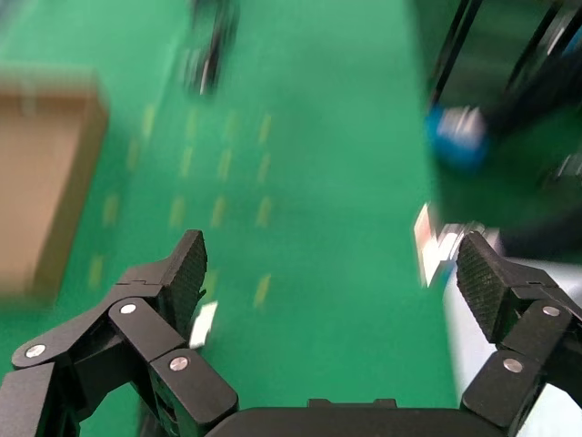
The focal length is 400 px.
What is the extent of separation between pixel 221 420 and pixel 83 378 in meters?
0.044

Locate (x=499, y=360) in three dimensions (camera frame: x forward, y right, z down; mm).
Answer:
(82, 45, 30)

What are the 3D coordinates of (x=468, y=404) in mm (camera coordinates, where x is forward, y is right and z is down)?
(72, 33, 35)

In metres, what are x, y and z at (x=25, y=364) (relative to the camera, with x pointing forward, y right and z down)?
(0.088, -0.058, 0.032)

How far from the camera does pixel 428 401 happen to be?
335mm

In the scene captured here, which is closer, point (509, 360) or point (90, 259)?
point (509, 360)

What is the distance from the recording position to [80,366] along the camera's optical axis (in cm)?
9.5

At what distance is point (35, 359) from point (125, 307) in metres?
0.023

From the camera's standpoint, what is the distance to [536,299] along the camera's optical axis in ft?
0.362

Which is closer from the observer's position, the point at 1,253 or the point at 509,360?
the point at 509,360

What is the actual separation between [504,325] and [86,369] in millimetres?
118

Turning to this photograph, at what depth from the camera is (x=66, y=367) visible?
0.093 metres

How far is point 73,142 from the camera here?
41.7cm

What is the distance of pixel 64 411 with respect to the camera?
0.290 ft

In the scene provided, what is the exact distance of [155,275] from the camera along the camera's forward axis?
0.124m

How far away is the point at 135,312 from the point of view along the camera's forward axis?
0.342 ft

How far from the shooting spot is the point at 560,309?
0.101 m

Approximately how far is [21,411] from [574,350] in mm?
123

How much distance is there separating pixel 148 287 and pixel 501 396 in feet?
0.310

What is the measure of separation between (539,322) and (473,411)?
0.039 meters

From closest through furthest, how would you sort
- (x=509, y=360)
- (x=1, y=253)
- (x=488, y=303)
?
(x=509, y=360), (x=488, y=303), (x=1, y=253)

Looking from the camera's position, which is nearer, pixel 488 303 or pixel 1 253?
pixel 488 303

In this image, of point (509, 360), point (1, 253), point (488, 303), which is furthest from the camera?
point (1, 253)
